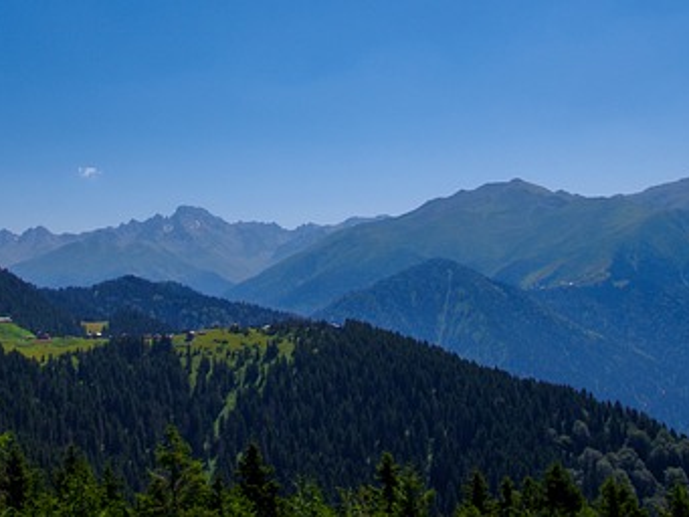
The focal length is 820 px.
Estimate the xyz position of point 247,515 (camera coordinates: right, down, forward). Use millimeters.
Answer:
(-6657, 17530, 55454)

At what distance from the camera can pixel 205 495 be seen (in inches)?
2207

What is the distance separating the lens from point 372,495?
71.0 meters

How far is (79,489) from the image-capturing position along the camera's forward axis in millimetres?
74261

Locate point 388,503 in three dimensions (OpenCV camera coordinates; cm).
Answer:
(364, 2088, 7078)

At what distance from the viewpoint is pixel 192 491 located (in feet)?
172

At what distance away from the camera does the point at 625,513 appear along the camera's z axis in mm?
83623

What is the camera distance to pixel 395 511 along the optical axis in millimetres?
68302

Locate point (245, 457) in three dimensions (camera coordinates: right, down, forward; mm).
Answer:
(-8159, 16256, 66573)

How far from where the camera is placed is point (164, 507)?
51709 millimetres

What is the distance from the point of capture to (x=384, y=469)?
74.7 m

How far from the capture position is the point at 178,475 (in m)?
51.0
